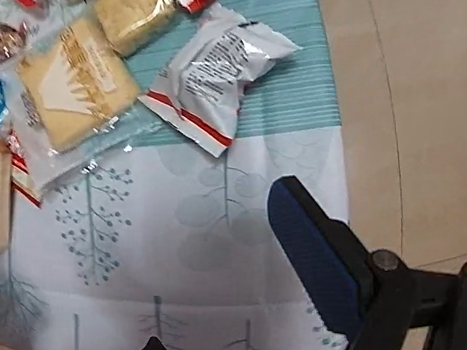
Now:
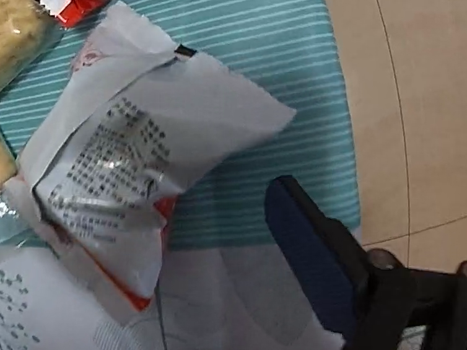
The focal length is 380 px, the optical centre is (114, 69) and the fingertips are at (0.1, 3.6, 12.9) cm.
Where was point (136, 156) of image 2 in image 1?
[232, 59]
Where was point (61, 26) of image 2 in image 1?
[183, 14]
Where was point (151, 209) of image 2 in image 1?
[236, 87]
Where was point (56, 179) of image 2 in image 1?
[192, 69]
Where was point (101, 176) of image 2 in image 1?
[214, 69]
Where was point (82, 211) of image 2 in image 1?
[203, 85]
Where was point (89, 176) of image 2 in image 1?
[208, 68]
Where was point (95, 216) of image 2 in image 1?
[209, 89]
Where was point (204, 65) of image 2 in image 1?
[262, 27]
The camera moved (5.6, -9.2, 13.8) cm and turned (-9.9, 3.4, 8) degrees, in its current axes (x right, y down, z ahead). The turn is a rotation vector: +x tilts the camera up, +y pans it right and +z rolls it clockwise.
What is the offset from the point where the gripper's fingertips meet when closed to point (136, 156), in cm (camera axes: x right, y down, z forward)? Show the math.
Match in image 1: (232, 59)
Lens distortion: small
Corrected for the turn = (232, 59) rotated by (9.9, -3.4, -8) degrees = (203, -22)
Disparity in y = -22 - 156 = -178 px
Pixels from centre = -22 - 69 = -91 px
Depth = (focal length * move down - pixels from centre * move ahead) / disparity = (380 * (-9.2) - (-91) * 13.8) / (-178) = (-3496 - (-1255.8)) / (-178) = -2240.2 / (-178) = 12.6 cm
Right of the camera = (x - centre x) * depth / focal length = (136 - 114) * 12.6 / 380 = 0.7 cm
Down from the camera = (y - centre y) * depth / focal length = (156 - 69) * 12.6 / 380 = 2.9 cm
Offset = (right, down, depth) - fingertips = (0.7, 2.9, 12.6) - (0.1, 3.6, 12.9) = (0.6, -0.7, -0.3) cm
Between the fingers? yes
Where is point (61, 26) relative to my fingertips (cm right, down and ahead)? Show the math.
Match in image 1: (183, 14)
Lens distortion: small
Corrected for the turn = (183, 14) rotated by (9.9, -3.4, -8) degrees = (149, -62)
Disparity in x = 149 - 61 = 88 px
Pixels from centre = 149 - 114 = 35 px
Depth = (focal length * move right - pixels from centre * move ahead) / disparity = (380 * 5.6 - 35 * 13.8) / 88 = (2128 - 483) / 88 = 1645 / 88 = 18.7 cm
Right of the camera = (x - centre x) * depth / focal length = (61 - 114) * 18.7 / 380 = -2.6 cm
Down from the camera = (y - centre y) * depth / focal length = (26 - 69) * 18.7 / 380 = -2.1 cm
Offset = (right, down, depth) - fingertips = (-2.6, -2.1, 18.7) - (0.1, 3.6, 12.9) = (-2.7, -5.7, 5.8) cm
Between the fingers? no
